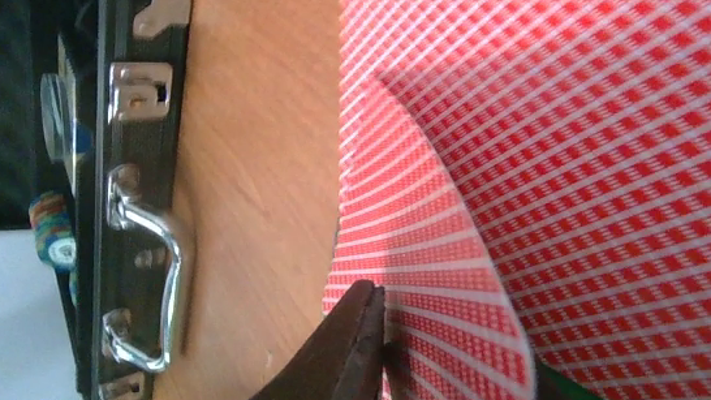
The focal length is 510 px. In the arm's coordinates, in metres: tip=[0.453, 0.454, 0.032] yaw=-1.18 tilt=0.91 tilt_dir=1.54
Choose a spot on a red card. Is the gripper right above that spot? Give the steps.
Red card: at (593, 111)
Spot straight below the gripper: (421, 307)
Error right in the picture ≈ 0.029 m
Error up in the picture ≈ 0.038 m
Picture right, in the arm's axes = (cos(yaw), sin(yaw)) = (cos(-1.18), sin(-1.18)) = (0.381, -0.925)
Picture up, in the arm's axes = (-sin(yaw), cos(yaw)) = (0.925, 0.381)
Move = error right × picture right + error up × picture up = 0.029 × (0.381, -0.925) + 0.038 × (0.925, 0.381) = (0.046, -0.012) m
Goal = tip + move = (0.453, 0.454) + (0.046, -0.012) = (0.499, 0.442) m
Length of the move = √(0.046² + (-0.012)²) = 0.048 m
Lined up (within 0.02 m)? 0.048 ≥ 0.02, so no
